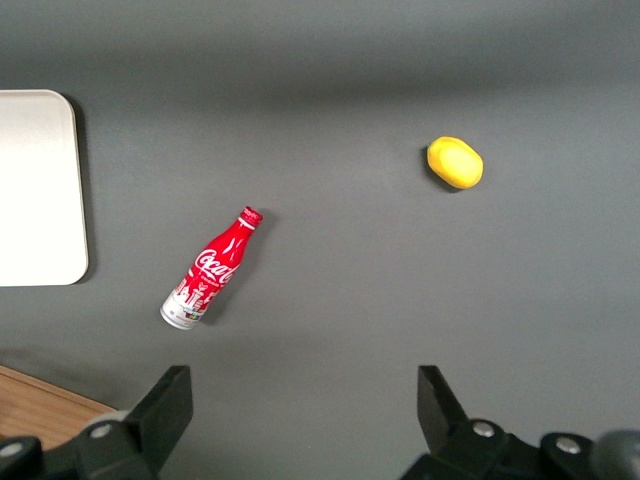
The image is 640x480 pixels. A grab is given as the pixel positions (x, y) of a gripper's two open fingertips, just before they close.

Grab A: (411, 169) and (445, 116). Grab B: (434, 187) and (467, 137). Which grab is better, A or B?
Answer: B

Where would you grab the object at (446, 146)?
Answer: [[435, 184], [468, 141]]

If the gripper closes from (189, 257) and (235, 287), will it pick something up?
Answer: Yes

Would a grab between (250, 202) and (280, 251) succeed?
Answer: No

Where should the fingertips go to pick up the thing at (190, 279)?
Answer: [[195, 250], [238, 281]]

